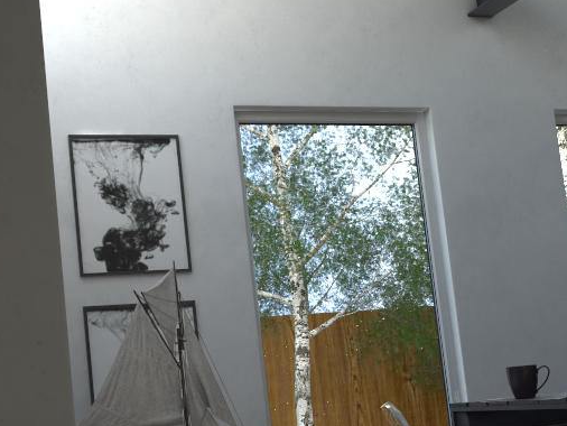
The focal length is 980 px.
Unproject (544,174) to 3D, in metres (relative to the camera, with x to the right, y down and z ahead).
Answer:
(1.24, -0.18, 4.88)

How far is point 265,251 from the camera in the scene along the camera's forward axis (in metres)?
4.30

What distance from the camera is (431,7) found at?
15.8 feet

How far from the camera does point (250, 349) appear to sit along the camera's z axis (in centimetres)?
408

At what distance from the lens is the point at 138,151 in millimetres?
4053

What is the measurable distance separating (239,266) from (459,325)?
42.8 inches

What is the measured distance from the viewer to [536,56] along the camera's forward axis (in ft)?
16.4

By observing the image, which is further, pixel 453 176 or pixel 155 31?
pixel 453 176

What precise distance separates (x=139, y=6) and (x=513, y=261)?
207 centimetres

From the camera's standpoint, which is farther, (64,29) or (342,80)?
(342,80)

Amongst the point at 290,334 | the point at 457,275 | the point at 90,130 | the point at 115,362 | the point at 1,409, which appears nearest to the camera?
the point at 1,409

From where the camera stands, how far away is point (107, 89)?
160 inches

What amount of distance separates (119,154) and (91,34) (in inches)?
20.4

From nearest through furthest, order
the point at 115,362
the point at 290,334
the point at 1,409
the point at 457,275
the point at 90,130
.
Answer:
the point at 1,409 < the point at 115,362 < the point at 90,130 < the point at 290,334 < the point at 457,275

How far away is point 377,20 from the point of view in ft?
15.3

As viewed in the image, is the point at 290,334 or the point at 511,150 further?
the point at 511,150

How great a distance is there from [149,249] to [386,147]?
1.31m

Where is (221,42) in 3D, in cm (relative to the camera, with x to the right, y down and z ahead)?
(-27, -74, 432)

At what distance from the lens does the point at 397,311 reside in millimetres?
4508

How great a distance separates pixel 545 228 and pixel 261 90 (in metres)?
1.53

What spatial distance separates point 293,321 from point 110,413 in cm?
117

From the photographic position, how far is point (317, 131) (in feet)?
14.9

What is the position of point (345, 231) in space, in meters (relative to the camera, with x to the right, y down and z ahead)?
(0.28, 0.09, 4.48)
